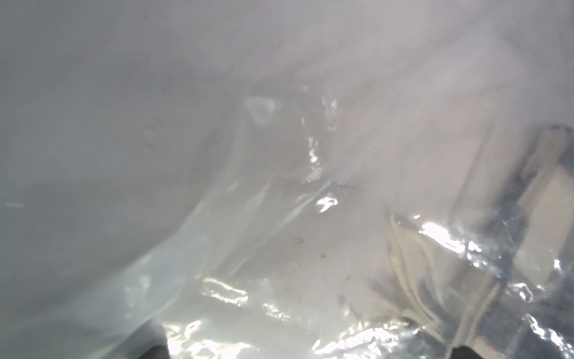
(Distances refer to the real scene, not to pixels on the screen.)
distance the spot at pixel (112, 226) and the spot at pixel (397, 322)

Estimated: 14.3 cm.

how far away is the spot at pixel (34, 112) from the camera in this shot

The camera is 7.7 cm from the spot at pixel (34, 112).

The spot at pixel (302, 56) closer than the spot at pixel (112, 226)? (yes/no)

no

